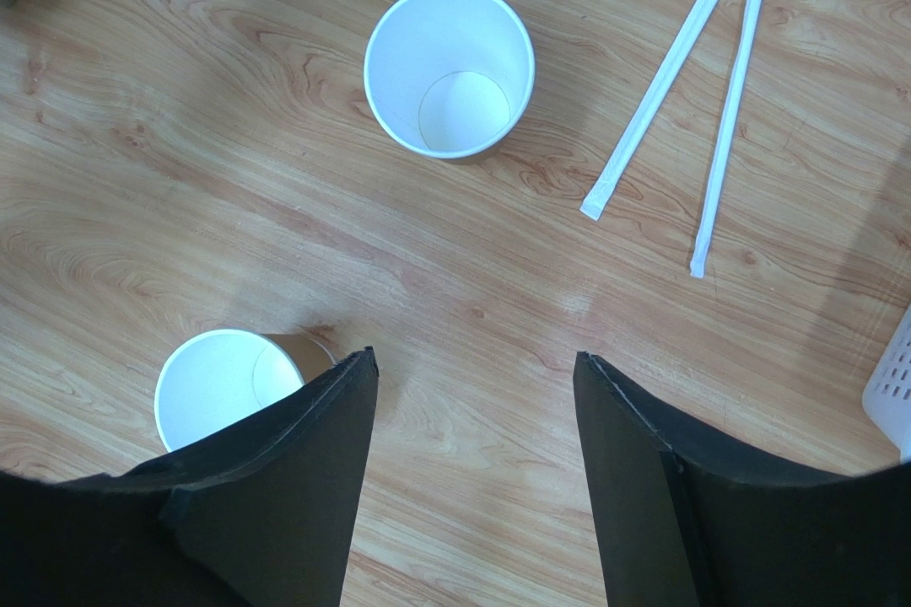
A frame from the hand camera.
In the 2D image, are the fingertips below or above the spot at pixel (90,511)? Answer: above
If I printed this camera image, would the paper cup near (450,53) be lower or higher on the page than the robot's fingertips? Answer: higher
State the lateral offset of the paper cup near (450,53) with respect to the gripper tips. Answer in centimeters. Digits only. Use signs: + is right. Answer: -1.5
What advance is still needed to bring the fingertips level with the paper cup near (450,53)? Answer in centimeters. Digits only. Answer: 24.5
